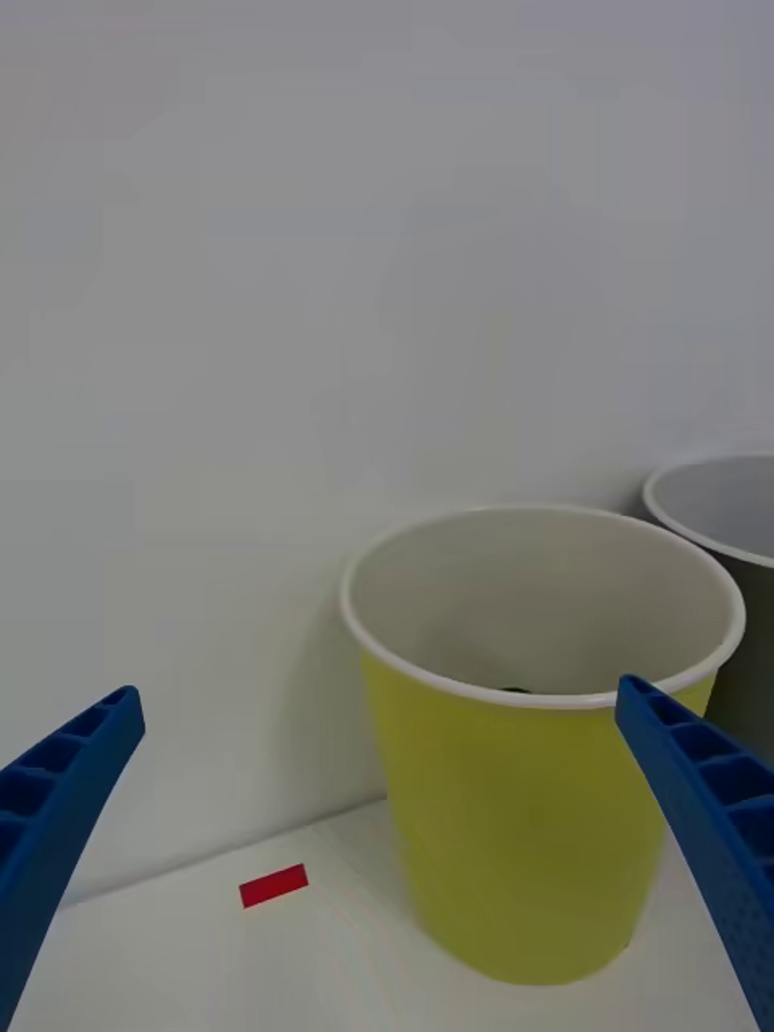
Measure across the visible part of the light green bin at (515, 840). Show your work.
True size ~ 28.4 cm
Edges: (426, 928), (578, 508)
Size in the image = sqrt((578 - 426)**2 + (928 - 508)**2) = 447 px
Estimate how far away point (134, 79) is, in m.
0.28
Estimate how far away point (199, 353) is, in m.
0.33
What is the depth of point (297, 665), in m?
0.42
